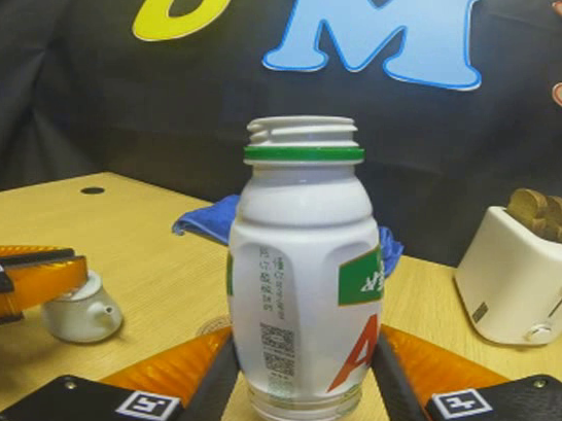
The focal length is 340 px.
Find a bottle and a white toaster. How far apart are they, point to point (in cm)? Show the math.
Bottle: at (303, 238), depth ≈ 9.7 cm
White toaster: at (531, 279), depth ≈ 26.8 cm
Gap in the image plane ≈ 23.5 cm
Depth gap = 26.8 - 9.7 = 17.1 cm
Straight-line distance = sqrt(gap in the image plane^2 + depth gap^2) = sqrt(23.5^2 + 17.1^2) = 29.1 cm
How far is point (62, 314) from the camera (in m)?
0.205
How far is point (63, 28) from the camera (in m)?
0.600
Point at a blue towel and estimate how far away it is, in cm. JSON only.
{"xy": [206, 220], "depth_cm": 49.8}
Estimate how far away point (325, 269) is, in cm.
9.9
